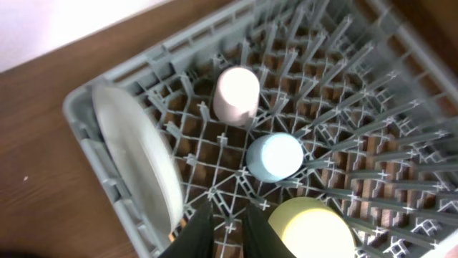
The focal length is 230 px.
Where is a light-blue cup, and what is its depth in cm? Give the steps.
Pixel: (274, 153)
Opposite edges: (267, 135), (281, 179)
Size in pixels = √((281 - 267)² + (179 - 135)²) = 46 px
Real size ≈ 6.0 cm
Depth = focal length × real size / size in pixels = 230 × 6.0 / 46 = 30.0 cm
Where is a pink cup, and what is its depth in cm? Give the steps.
Pixel: (236, 99)
Opposite edges: (215, 91), (257, 101)
Size in pixels = √((257 - 215)² + (101 - 91)²) = 43 px
Real size ≈ 6.0 cm
Depth = focal length × real size / size in pixels = 230 × 6.0 / 43 = 32.1 cm
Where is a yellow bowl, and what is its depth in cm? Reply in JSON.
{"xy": [312, 230], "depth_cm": 29.6}
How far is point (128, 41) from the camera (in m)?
0.455
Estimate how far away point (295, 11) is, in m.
0.404
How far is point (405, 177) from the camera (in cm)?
40.2
